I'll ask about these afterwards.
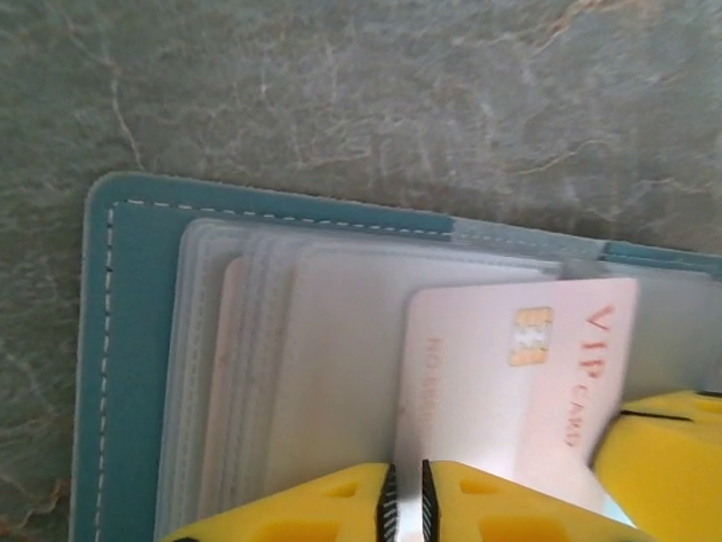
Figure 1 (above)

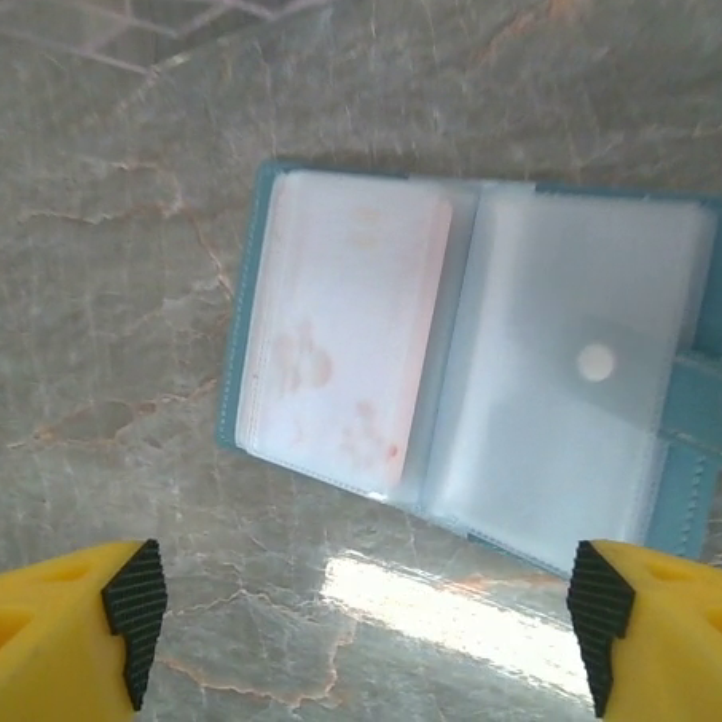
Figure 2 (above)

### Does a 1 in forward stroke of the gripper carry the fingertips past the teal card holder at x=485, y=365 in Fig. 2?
No.

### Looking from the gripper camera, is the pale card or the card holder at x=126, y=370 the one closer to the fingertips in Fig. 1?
The pale card.

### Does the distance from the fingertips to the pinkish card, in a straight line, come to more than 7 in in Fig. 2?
No.

